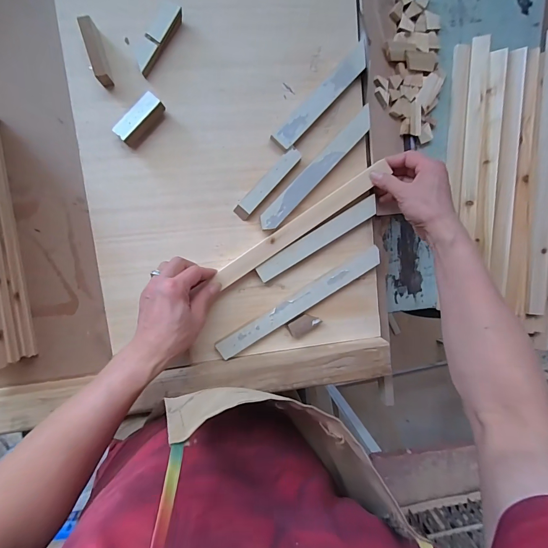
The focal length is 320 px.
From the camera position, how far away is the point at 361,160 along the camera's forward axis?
50.6cm

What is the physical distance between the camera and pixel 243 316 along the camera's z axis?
51.0 cm

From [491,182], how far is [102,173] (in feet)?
2.040

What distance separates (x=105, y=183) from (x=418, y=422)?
1.639 m

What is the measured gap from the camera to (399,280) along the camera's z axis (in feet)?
1.899

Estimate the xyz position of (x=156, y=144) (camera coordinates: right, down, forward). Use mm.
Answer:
(-172, -190, 475)

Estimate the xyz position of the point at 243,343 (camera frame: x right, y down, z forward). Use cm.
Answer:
(-4.7, 10.7, 49.9)

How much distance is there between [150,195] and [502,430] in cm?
52.2

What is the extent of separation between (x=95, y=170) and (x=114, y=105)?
95 mm

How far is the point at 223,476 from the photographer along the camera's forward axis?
0.277 metres

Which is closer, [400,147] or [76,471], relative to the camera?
[76,471]

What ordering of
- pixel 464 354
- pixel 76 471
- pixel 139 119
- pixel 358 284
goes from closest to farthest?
pixel 76 471 → pixel 464 354 → pixel 139 119 → pixel 358 284

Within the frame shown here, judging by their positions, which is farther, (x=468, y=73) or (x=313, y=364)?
(x=468, y=73)

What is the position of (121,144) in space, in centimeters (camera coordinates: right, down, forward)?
(-22.0, -18.7, 46.9)

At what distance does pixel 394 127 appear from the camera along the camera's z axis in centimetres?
54.2

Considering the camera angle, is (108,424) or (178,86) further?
(178,86)

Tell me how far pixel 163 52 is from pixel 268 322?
0.417 m

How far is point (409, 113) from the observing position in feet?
1.778

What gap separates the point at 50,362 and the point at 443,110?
76.1 cm

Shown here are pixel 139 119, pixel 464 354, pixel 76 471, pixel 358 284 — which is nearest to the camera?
pixel 76 471

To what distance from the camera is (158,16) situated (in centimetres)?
45.5

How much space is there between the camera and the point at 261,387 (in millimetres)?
490

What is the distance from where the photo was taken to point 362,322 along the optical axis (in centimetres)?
54.1
